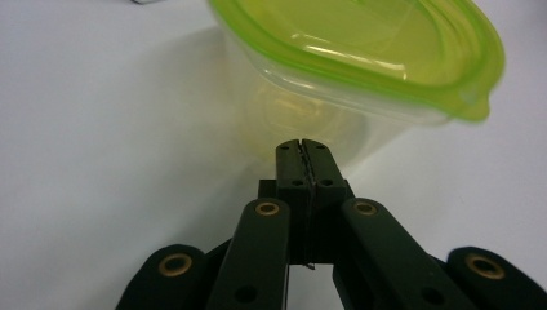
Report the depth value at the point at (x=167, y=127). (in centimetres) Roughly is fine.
13

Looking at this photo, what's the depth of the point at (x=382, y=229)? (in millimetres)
65

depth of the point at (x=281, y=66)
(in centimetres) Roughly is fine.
16

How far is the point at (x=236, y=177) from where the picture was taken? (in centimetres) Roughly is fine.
13

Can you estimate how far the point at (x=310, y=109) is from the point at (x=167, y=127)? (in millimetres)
74

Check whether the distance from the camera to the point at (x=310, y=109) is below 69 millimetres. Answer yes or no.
No.

